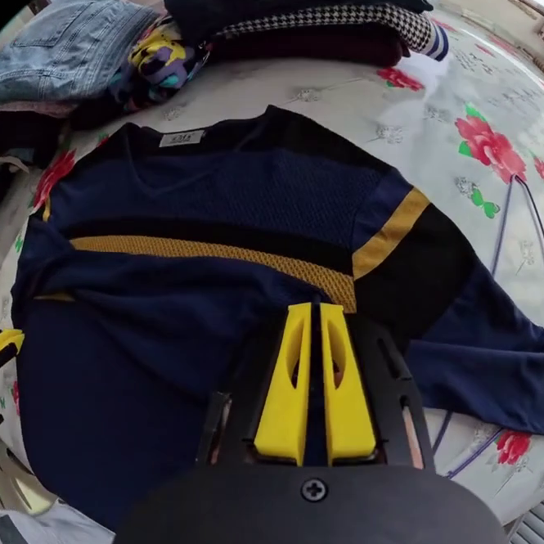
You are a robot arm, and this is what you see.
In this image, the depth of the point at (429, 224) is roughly twenty-one centimetres.
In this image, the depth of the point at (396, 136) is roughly twenty-six centimetres.
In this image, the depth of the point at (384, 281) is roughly twenty centimetres.
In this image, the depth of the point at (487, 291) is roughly seventeen centimetres.
